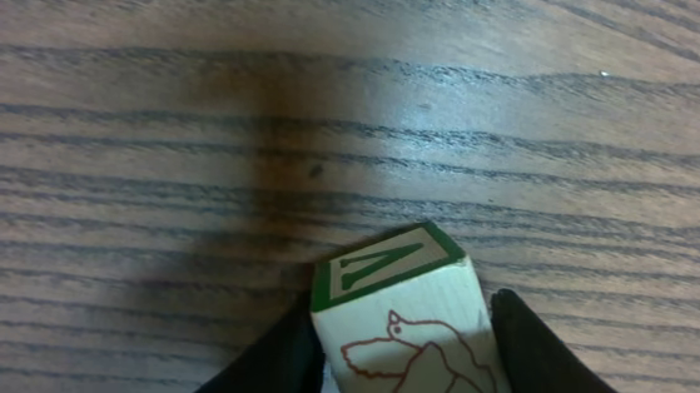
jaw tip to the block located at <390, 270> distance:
0.02 meters
